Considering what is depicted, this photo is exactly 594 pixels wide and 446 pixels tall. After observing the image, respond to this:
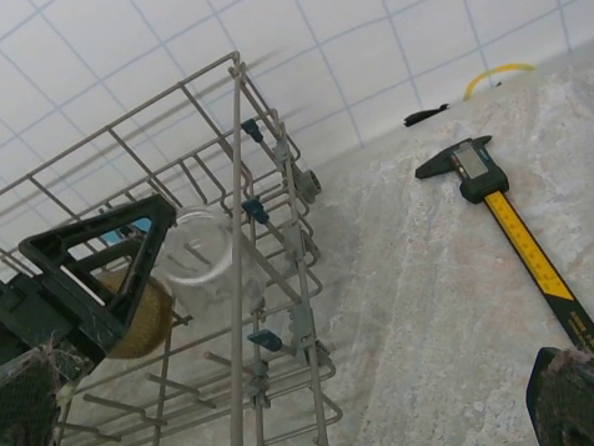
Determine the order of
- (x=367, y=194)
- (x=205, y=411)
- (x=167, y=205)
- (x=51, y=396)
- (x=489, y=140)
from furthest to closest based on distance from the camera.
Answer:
1. (x=367, y=194)
2. (x=489, y=140)
3. (x=205, y=411)
4. (x=167, y=205)
5. (x=51, y=396)

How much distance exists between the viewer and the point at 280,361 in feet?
1.292

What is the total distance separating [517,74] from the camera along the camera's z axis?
50.7 centimetres

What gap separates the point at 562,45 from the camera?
0.489m

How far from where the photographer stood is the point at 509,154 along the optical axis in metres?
0.421

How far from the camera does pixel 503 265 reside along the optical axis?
35.6 cm

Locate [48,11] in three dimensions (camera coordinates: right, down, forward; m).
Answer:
(-0.234, -0.198, 0.439)

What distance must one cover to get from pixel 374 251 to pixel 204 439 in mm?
203

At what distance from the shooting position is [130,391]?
45.5 centimetres

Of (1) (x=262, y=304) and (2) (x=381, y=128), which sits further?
(2) (x=381, y=128)

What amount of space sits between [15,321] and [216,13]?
13.27 inches

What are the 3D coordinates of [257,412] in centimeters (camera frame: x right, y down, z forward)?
(-3.0, 14.1, 36.9)

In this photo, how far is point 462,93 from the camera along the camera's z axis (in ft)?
1.708

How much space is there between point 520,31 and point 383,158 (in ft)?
0.598

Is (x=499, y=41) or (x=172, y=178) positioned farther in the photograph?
(x=172, y=178)

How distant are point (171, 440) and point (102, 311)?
8.37 inches

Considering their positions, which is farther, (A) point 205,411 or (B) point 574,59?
(B) point 574,59

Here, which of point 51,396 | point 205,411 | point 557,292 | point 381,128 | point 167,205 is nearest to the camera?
point 51,396

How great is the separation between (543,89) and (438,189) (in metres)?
0.140

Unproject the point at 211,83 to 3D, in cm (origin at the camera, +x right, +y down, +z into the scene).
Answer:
(-8.9, -14.5, 49.8)

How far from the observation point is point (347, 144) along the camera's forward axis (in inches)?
21.95

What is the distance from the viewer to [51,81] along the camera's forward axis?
48.6 cm

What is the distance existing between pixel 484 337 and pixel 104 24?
0.424 m
